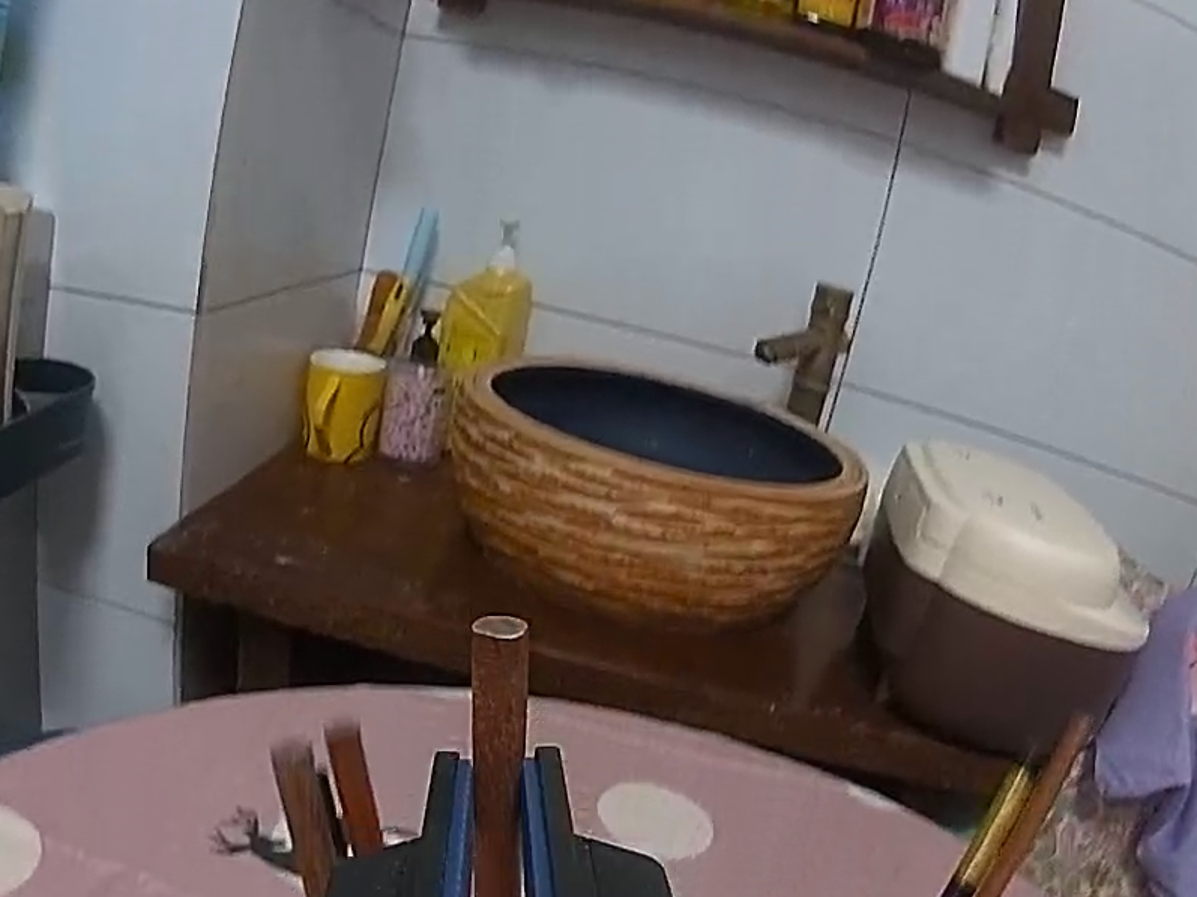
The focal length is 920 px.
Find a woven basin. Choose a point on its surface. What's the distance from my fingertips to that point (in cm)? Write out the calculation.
Where the fingertips would meet: at (496, 781), depth: about 13.1 cm
Woven basin: at (633, 493), depth: about 67.6 cm
Forward = object depth - fingertip depth = 67.6 - 13.1 = 54.5 cm
Right of the fingertips: about 10.0 cm
Down from the fingertips: about -7.0 cm
Total distance = sqrt(forward^2 + right^2 + down^2) = sqrt(54.5^2 + 10.0^2 + (-7.0)^2) = 55.9 cm
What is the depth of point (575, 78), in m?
0.97
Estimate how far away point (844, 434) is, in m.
1.06
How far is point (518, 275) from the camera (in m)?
1.02
